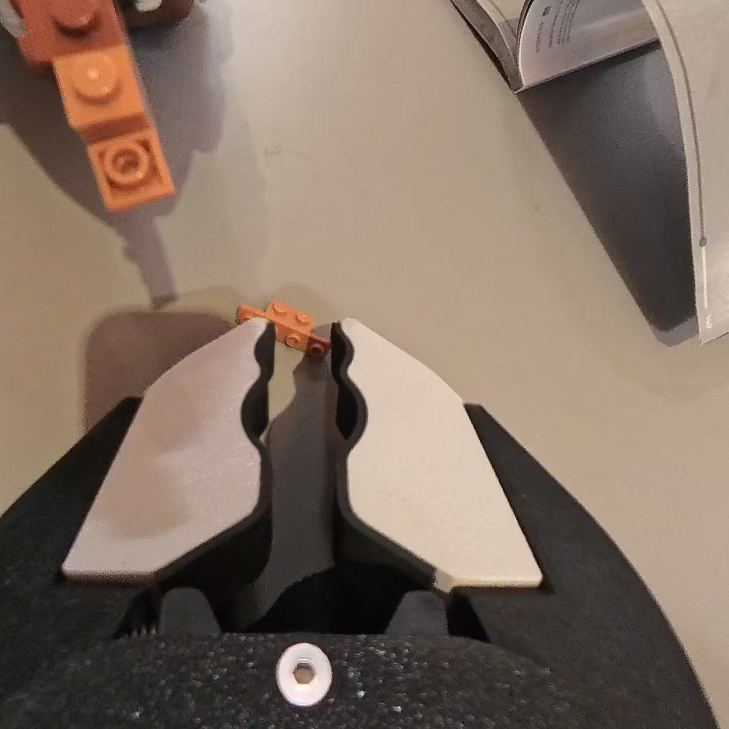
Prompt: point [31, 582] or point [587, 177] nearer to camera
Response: point [31, 582]

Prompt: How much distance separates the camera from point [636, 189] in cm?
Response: The depth is 20.7 cm.

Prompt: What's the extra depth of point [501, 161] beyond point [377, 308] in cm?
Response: It's 2.9 cm deeper.

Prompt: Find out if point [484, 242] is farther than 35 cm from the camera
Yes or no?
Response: no

